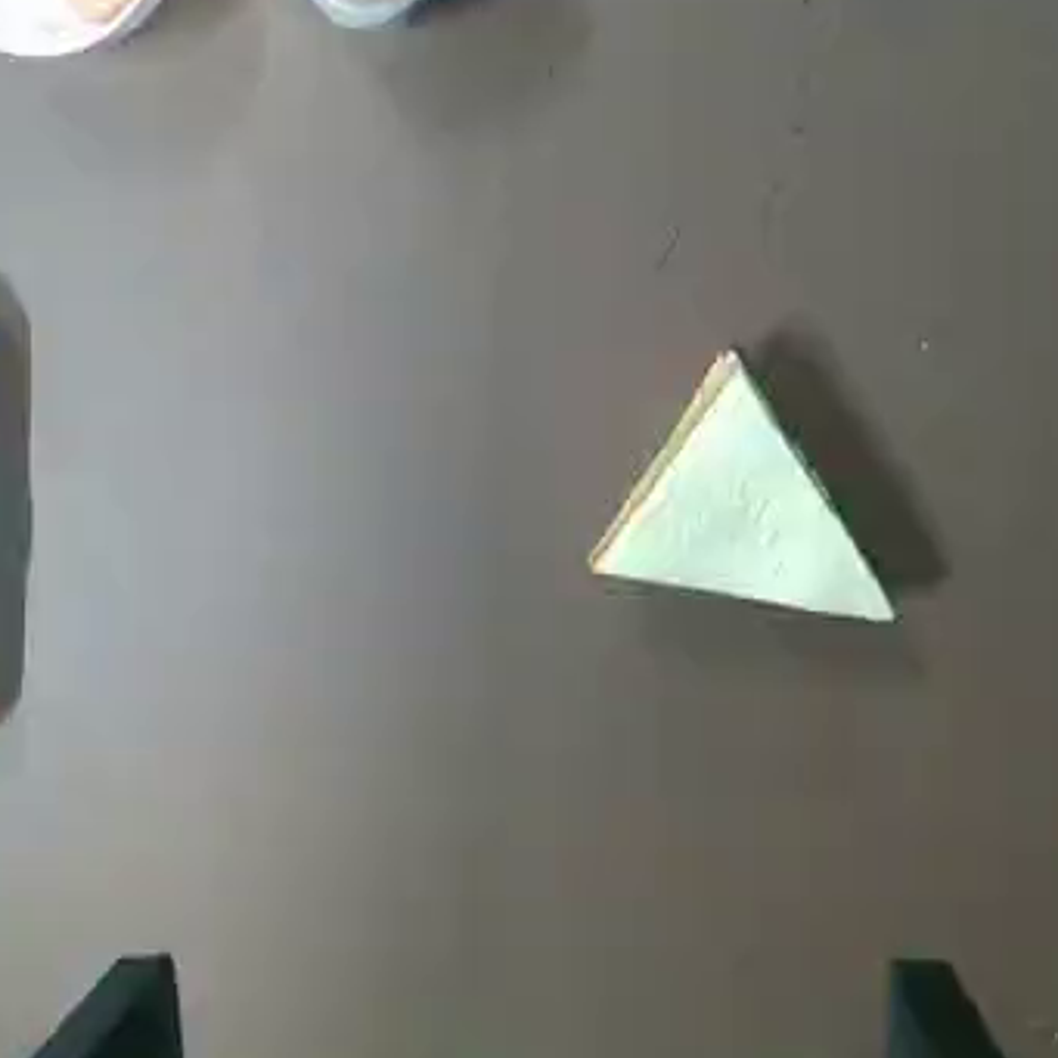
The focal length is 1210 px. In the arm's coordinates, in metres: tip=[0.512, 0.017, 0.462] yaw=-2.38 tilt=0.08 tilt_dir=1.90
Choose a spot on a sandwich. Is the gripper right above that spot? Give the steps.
Sandwich: pixel (743, 513)
Spot straight below the gripper: (623, 503)
Error right in the picture ≈ 0.056 m
Error up in the picture ≈ -0.002 m
Picture right, in the arm's axes = (cos(yaw), sin(yaw)) = (cos(-2.38), sin(-2.38)) = (-0.724, -0.690)
Picture up, in the arm's axes = (-sin(yaw), cos(yaw)) = (0.690, -0.724)
Move = error right × picture right + error up × picture up = 0.056 × (-0.724, -0.690) + (-0.002) × (0.690, -0.724) = (-0.042, -0.037) m
New position = tip + move = (0.512, 0.017) + (-0.042, -0.037) = (0.470, -0.020) m
Distance to move = √((-0.042)² + (-0.037)²) = 0.056 m
Lined up (within 0.02 m)? 0.056 ≥ 0.02, so no
